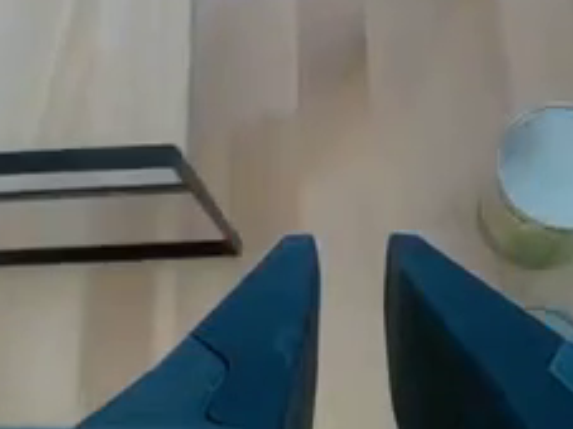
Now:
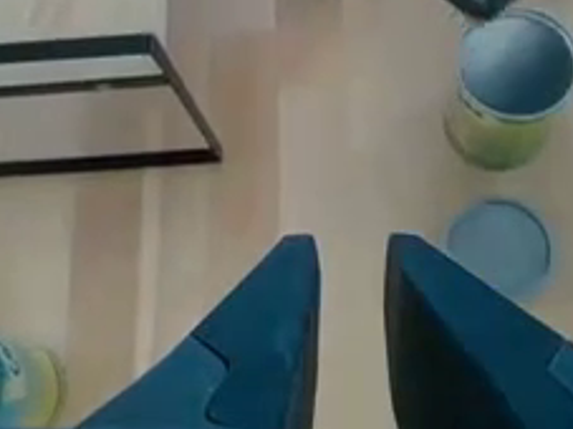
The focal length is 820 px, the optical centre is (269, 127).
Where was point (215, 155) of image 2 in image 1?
[233, 247]
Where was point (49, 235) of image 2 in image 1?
[56, 327]
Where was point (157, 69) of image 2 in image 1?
[177, 178]
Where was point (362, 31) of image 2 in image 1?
[390, 115]
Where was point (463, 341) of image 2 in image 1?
on the gripper
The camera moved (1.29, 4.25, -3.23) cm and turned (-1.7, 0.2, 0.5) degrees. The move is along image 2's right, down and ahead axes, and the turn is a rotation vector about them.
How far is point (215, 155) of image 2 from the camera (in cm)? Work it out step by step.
Same point in image 1: (233, 247)
Lens distortion: small
Without the rotation = (233, 247) rotated by (1.7, -0.2, -0.5) degrees = (231, 223)
Disparity in y = 223 - 155 = 68 px
Pixels from centre = 223 - 127 = 96 px
Depth = (focal length * move down - pixels from centre * move ahead) / disparity = (820 * 4.25 - 96 * (-3.23)) / 68 = (3485 - (-310.08)) / 68 = 3795.08 / 68 = 55.8 cm
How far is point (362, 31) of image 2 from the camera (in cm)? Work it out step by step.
Same point in image 1: (390, 115)
Lens distortion: small
Without the rotation = (390, 115) rotated by (1.7, -0.2, -0.5) degrees = (387, 90)
Disparity in y = 90 - 31 = 59 px
Pixels from centre = 90 - 127 = -37 px
Depth = (focal length * move down - pixels from centre * move ahead) / disparity = (820 * 4.25 - (-37) * (-3.23)) / 59 = (3485 - 119.51) / 59 = 3365.49 / 59 = 57.0 cm
